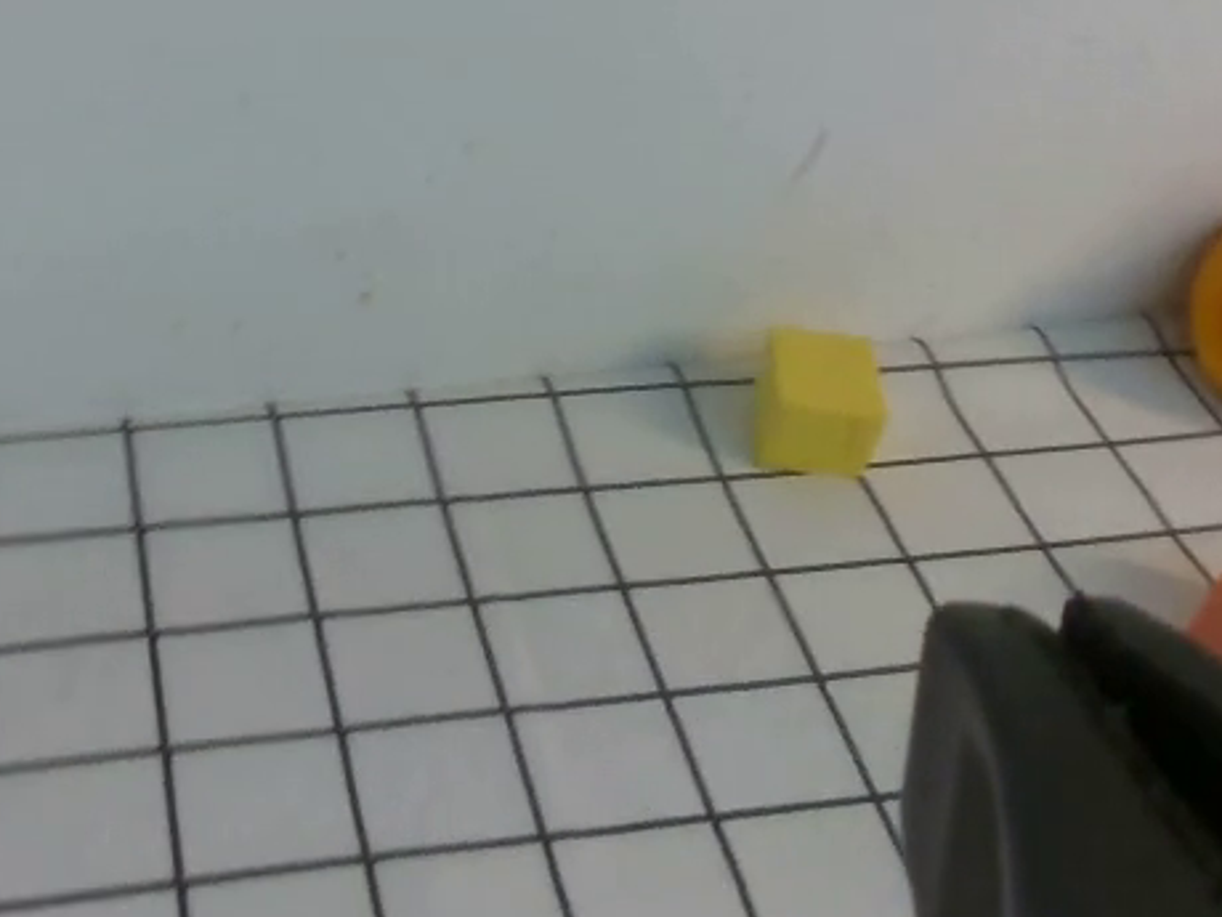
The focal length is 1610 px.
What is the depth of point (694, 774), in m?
0.510
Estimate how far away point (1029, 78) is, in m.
0.551
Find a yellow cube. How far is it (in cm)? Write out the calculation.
Location: (816, 392)
Opposite edges: (817, 472), (826, 334)
Span in the image = sqrt((826 - 817)**2 + (472 - 334)**2) = 138 px
Physical span ~ 5.2 cm
Distance = focal length * physical span / span in the image = 1610 * 5.2 / 138 = 60.7 cm
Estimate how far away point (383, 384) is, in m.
0.598
